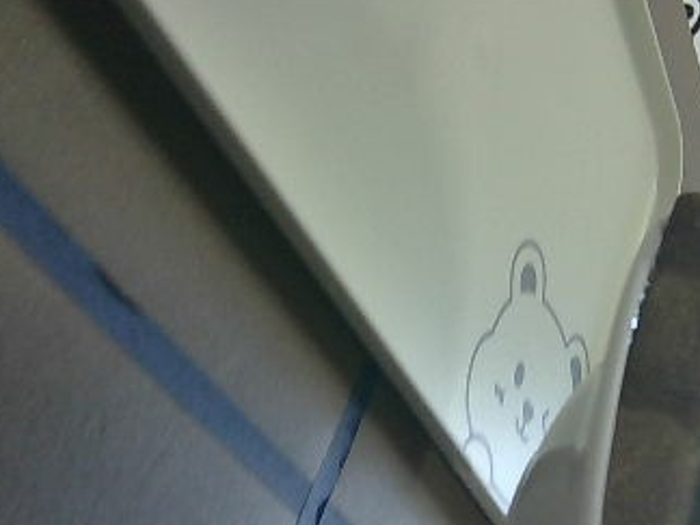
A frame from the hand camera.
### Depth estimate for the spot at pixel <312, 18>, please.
28.4 cm

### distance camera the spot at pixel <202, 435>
25.5 cm

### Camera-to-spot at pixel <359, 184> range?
30.5 cm

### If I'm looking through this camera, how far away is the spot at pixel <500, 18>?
38.3 cm

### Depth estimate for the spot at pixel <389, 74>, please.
31.8 cm

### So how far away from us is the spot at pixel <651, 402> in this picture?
16.5 cm

